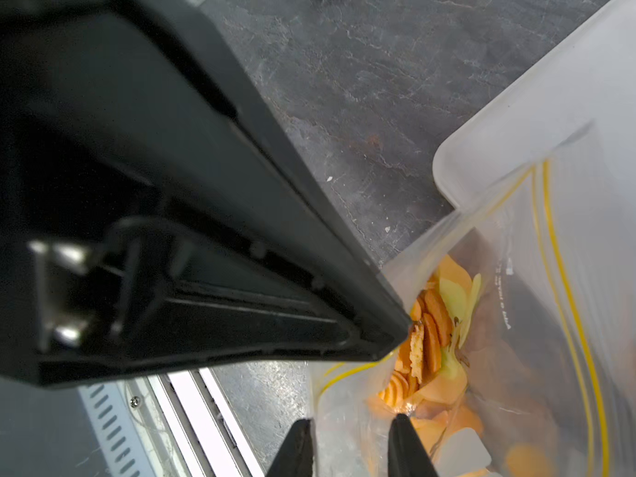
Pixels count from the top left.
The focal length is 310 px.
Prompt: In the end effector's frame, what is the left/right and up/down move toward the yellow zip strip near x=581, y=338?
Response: 18.7 centimetres to the right / 6.9 centimetres down

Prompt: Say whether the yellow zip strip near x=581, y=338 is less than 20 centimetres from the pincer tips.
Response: No

